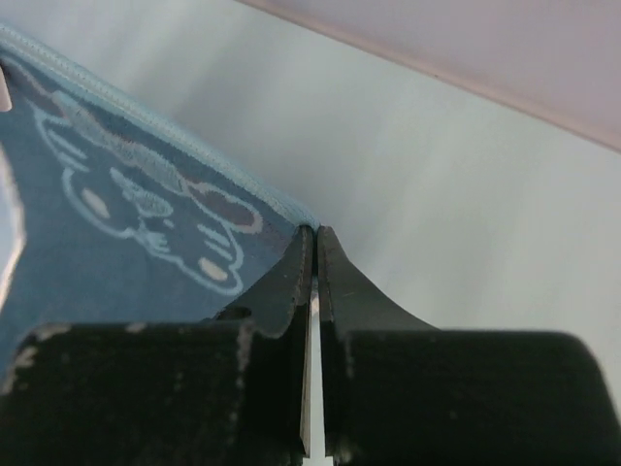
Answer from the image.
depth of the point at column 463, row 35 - 12 in
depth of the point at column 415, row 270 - 15 in
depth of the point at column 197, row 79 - 17 in
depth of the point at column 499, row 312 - 14 in
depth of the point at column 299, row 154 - 17 in
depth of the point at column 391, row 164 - 17 in
